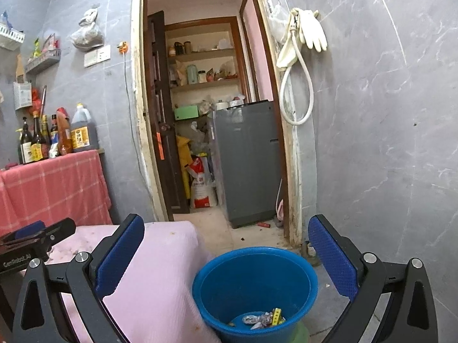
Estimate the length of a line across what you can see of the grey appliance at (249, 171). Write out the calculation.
True span ≈ 82.8 cm
Edges: (239, 106), (257, 222)
Span in pixels = √((257 - 239)² + (222 - 106)²) = 117 px
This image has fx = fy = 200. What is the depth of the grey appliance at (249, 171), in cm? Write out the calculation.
Distance from the camera = focal length · true span / span in pixels = 200 · 82.8 / 117 = 141.5 cm
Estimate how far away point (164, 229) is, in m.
0.476
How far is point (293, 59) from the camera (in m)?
0.741
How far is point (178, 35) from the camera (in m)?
2.020
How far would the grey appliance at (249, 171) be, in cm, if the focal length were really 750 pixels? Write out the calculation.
Distance from the camera = focal length · true span / span in pixels = 750 · 82.8 / 117 = 530.8 cm
